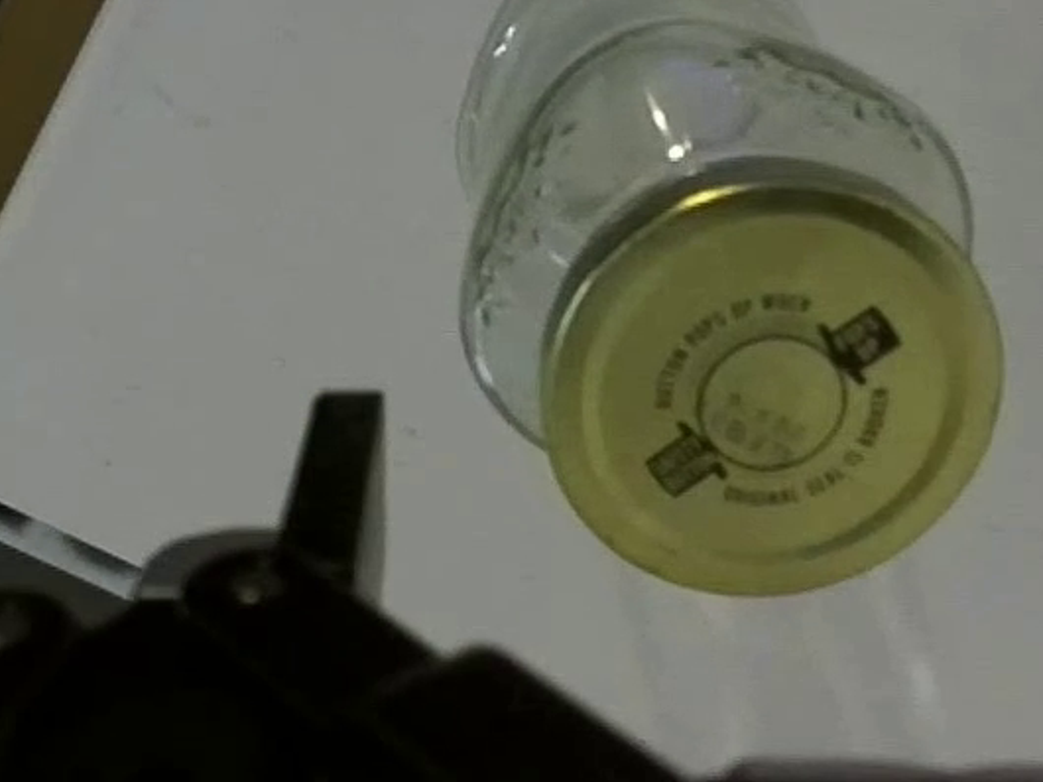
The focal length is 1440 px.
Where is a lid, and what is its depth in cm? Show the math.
Location: (778, 331)
Opposite edges: (544, 406), (1002, 359)
Size in the image = √((1002 − 544)² + (406 − 359)²) = 460 px
True size ≈ 6.4 cm
Distance = focal length × true size / size in the image = 1440 × 6.4 / 460 = 20.0 cm
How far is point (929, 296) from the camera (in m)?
0.20
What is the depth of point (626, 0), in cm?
28.5
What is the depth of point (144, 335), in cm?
38.6
